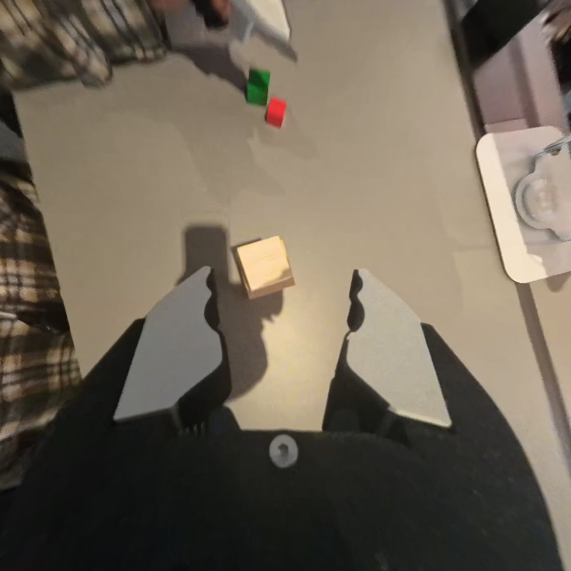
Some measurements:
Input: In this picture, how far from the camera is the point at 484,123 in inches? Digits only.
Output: 14.2
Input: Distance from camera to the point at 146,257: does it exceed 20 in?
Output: no
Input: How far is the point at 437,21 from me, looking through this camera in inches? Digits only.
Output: 14.0
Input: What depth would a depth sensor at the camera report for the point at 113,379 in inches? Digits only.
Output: 2.6
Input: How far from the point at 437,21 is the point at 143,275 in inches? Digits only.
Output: 21.7
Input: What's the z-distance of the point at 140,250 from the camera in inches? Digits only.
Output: 11.0
